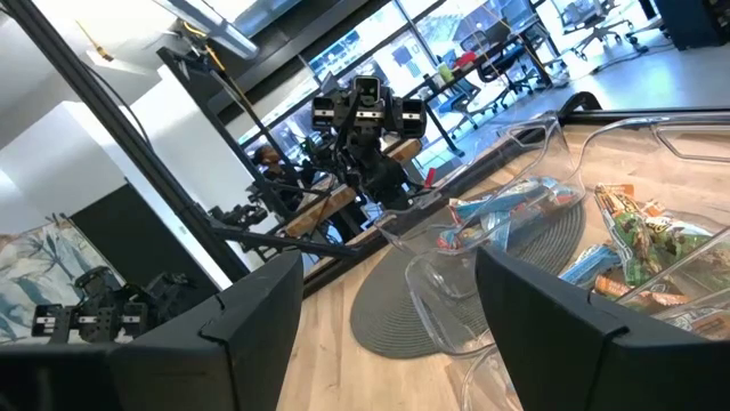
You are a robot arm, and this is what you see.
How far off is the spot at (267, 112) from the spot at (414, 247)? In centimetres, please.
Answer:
358.2 cm
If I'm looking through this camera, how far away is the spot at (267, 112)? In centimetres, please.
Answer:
391.1 cm
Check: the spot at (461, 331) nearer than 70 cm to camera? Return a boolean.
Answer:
True
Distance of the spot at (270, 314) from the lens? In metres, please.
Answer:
0.078 m
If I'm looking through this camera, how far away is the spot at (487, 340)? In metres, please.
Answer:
0.371 m
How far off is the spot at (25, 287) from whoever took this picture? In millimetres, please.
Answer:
2535 mm
